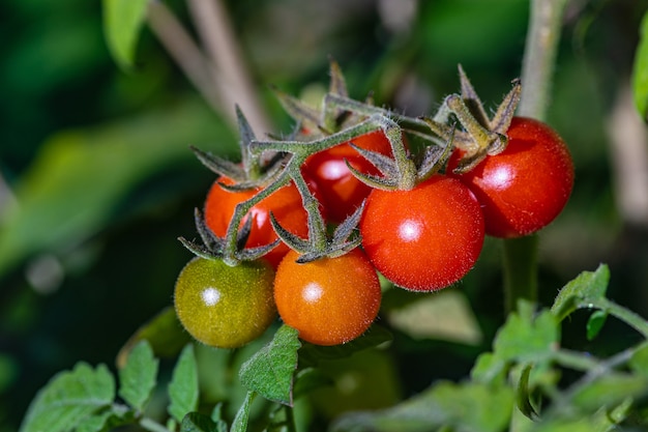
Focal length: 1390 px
Operator: How far away does the spot at x=464, y=155 sit from the point where this was shot in mm? No need to be exact.
Robot: 291 mm
Operator: Distance of the tomato calyx at x=475, y=122 relative to the cluster of tomatoes at x=383, y=234 in mm? No need to be exact.
Robot: 30 mm
Operator: So how far away from us is the green unripe tomato at x=225, y=300 in this picture in mm? No need to be exact.
Robot: 283 mm
Operator: What's the z-distance of the tomato calyx at x=475, y=122 from the camera in mm? No need to be exact.
Robot: 284 mm
